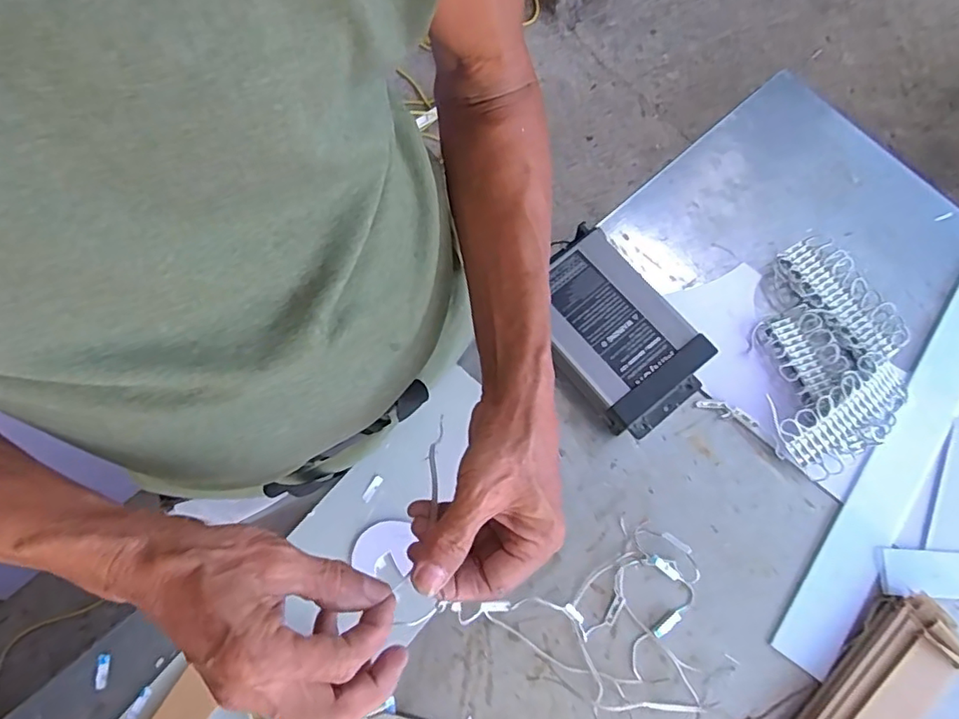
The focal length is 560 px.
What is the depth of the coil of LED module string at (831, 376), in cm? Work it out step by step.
Endpoints: (809, 237), (857, 460)
Real span ≈ 22.3 cm
Apparent span = √((857 - 809)² + (460 - 237)²) = 228 px
Depth = focal length · real span / apparent span = 560 · 22.3 / 228 = 54.8 cm
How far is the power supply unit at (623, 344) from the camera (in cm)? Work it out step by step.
Endpoints: (551, 259), (687, 399)
Real span ≈ 18.5 cm
Apparent span = √((687 - 551)² + (399 - 259)²) = 195 px
Depth = focal length · real span / apparent span = 560 · 18.5 / 195 = 53.1 cm
